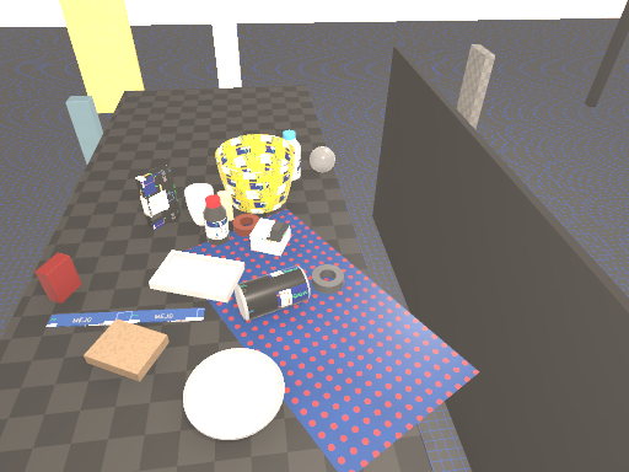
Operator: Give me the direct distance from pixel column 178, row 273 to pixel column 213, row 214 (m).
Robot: ~0.134 m.
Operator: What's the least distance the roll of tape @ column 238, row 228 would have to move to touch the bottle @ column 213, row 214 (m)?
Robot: ~0.014 m.
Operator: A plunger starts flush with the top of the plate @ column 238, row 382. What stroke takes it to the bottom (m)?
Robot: ~0.015 m.
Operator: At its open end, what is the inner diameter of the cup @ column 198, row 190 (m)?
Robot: ~0.057 m.
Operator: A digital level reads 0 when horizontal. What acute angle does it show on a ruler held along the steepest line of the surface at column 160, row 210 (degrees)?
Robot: ~90 degrees.
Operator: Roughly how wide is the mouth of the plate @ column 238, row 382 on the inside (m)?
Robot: ~0.145 m.
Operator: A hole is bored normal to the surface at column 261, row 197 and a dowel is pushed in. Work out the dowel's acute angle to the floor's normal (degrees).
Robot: ~79 degrees.
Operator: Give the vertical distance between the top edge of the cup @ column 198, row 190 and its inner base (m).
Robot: ~0.077 m.
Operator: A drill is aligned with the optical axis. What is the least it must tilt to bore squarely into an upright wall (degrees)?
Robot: ~39 degrees.
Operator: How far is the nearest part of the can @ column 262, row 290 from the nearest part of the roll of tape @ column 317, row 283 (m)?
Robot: ~0.025 m.
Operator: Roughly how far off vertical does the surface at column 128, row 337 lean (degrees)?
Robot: ~90 degrees.
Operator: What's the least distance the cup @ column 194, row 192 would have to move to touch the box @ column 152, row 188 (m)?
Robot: ~0.027 m.
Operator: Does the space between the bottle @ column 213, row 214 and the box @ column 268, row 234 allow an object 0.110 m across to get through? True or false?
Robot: False.
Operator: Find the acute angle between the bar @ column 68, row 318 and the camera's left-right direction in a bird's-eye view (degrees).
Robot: ~5 degrees.
